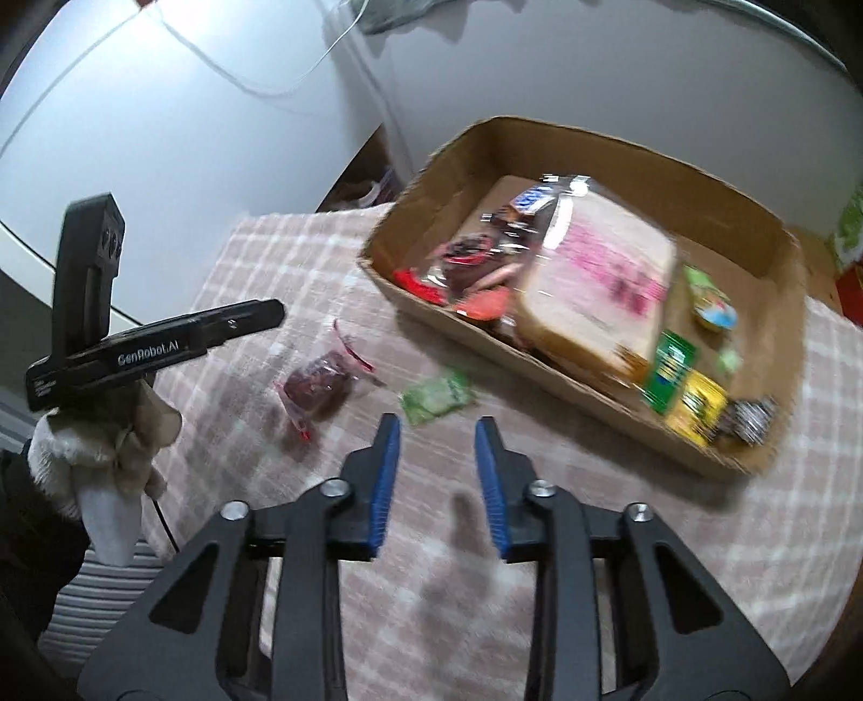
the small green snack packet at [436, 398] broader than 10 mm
Yep
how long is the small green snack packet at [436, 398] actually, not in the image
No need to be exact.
45 mm
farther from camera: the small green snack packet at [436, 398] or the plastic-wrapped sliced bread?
The small green snack packet
